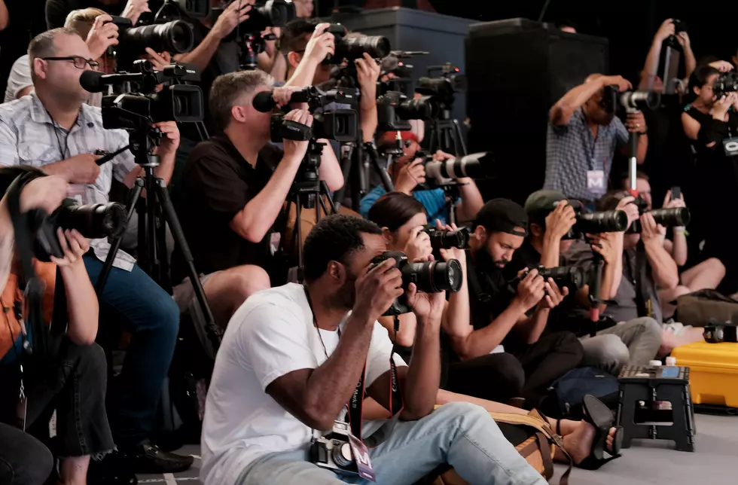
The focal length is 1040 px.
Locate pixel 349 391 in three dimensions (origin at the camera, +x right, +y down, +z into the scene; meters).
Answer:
(-0.04, 0.31, 2.17)

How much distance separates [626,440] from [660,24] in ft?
12.8

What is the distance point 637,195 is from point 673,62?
117 cm

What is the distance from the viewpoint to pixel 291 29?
396cm

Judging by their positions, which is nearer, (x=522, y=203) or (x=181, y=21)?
(x=181, y=21)

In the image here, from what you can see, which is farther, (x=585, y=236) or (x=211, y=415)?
(x=585, y=236)

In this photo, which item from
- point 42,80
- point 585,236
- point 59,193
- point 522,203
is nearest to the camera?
point 59,193

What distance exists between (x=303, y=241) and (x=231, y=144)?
40cm

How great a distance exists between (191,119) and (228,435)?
3.70 ft

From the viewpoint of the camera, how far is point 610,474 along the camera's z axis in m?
3.15

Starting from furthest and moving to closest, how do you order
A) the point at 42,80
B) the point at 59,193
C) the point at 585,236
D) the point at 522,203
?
the point at 522,203
the point at 585,236
the point at 42,80
the point at 59,193

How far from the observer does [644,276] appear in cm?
464

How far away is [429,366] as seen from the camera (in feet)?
8.22

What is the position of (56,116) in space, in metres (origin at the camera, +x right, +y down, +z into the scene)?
(-0.91, -0.37, 3.02)

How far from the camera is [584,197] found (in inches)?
199

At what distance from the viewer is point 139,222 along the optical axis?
3.21m

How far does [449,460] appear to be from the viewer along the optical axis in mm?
2502

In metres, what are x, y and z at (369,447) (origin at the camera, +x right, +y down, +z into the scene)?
(0.00, 0.50, 2.54)

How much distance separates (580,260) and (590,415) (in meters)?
1.39

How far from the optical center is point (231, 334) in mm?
2275

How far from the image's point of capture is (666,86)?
18.0ft

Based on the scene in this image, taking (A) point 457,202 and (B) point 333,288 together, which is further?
(A) point 457,202

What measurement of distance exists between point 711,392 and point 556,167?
1.49 metres
